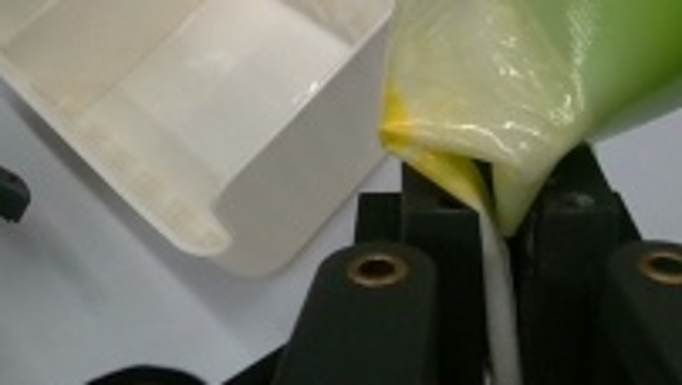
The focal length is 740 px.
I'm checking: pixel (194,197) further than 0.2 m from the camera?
Yes

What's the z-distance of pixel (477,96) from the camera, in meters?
Approx. 0.087 m

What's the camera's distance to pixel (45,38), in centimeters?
Approx. 36.9 cm

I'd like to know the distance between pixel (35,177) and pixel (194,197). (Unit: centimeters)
Approx. 9.8 cm

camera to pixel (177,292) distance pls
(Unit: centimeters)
Approx. 34.9 cm

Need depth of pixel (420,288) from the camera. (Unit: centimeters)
Approx. 7.1 cm

